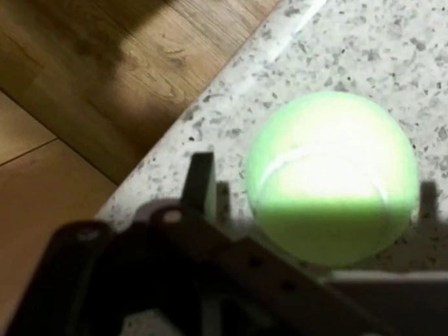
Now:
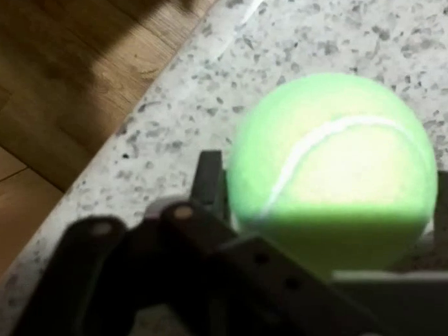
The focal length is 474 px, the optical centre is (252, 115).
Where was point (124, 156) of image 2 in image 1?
[190, 138]
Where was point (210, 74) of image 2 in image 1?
[267, 73]
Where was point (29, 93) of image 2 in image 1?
[60, 67]
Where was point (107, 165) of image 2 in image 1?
[175, 146]
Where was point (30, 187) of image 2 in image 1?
[60, 156]
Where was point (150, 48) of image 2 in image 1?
[177, 29]
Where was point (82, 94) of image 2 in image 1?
[110, 70]
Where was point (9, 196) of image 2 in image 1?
[41, 165]
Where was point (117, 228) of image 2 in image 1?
on the gripper
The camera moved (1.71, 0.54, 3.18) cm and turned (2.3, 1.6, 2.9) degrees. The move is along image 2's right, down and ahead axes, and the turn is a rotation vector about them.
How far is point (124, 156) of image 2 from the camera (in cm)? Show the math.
Same point in image 1: (190, 138)
Lens distortion: small
Corrected for the turn = (190, 138) rotated by (-2.3, -1.6, -2.9) degrees = (178, 161)
Parallax in x = 178 − 124 = 54 px
Pixels from centre = 178 − 252 = -74 px
Depth = (focal length × move right − pixels from centre × move ahead) ÷ parallax = (474 × 1.71 − (-74) × 3.18) ÷ 54 = (810.54 − (-235.32)) ÷ 54 = 1045.86 ÷ 54 = 19.4 cm
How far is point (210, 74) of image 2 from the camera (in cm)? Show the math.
Same point in image 1: (267, 73)
Lens distortion: small
Corrected for the turn = (267, 73) rotated by (-2.3, -1.6, -2.9) degrees = (252, 92)
Parallax in x = 252 − 210 = 42 px
Pixels from centre = 252 − 252 = 0 px
Depth = (focal length × move right − pixels from centre × move ahead) ÷ parallax = (474 × 1.71 − 0 × 3.18) ÷ 42 = (810.54 − 0) ÷ 42 = 810.54 ÷ 42 = 19.3 cm
